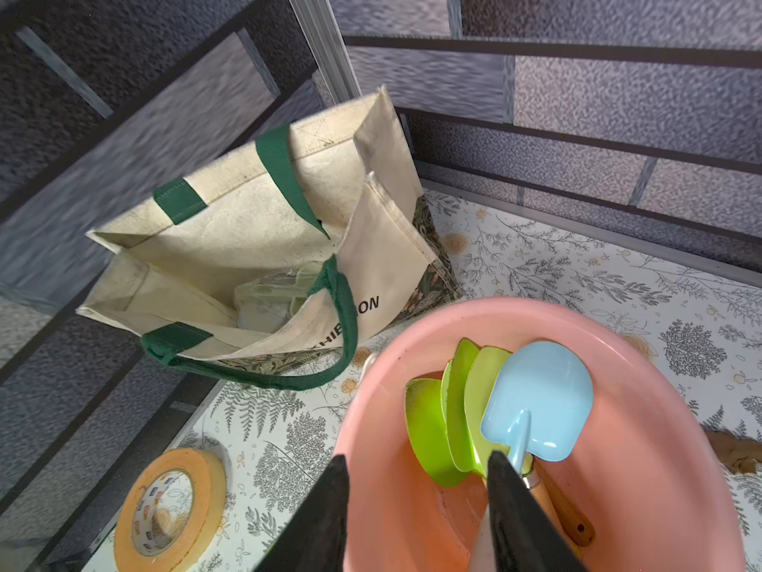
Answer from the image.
The correct sideways move for the gripper to avoid the blue hand trowel is to the left.
From the camera's view, the salmon-pink bucket at (643, 477) is located, with respect to the hand, on the right.
